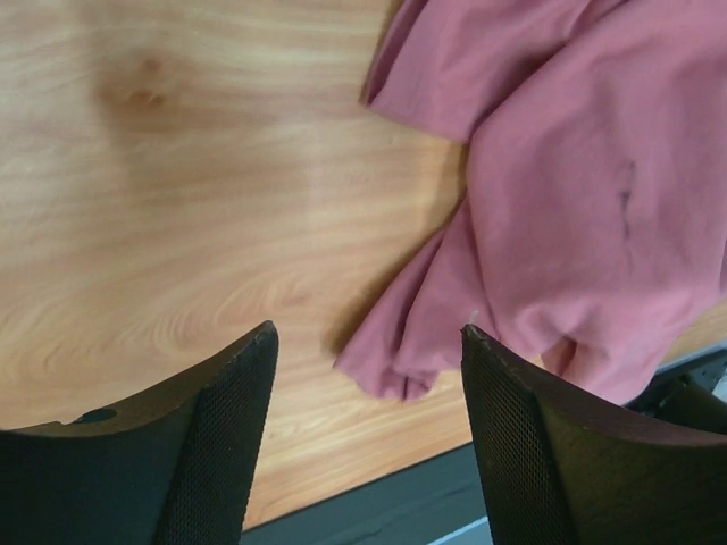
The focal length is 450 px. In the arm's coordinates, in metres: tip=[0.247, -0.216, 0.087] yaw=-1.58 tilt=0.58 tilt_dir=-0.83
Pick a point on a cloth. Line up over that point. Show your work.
Cloth: pixel (579, 250)
Going straight down, the gripper lands at: (300, 251)
Gap right in the image ~ 0.106 m
Gap up in the image ~ 0.008 m
Image right, in the arm's axes = (cos(yaw), sin(yaw)) = (cos(-1.58), sin(-1.58)) = (-0.009, -1.000)
Image up, in the arm's axes = (-sin(yaw), cos(yaw)) = (1.000, -0.009)
Move = gap right * image right + gap up * image up = 0.106 * (-0.009, -1.000) + 0.008 * (1.000, -0.009) = (0.007, -0.106) m
New position = tip + move = (0.247, -0.216) + (0.007, -0.106) = (0.254, -0.322) m
Distance to move = sqrt(0.007**2 + (-0.106)**2) = 0.106 m
Lined up before the move (within 0.02 m)? 0.106 >= 0.02, so no
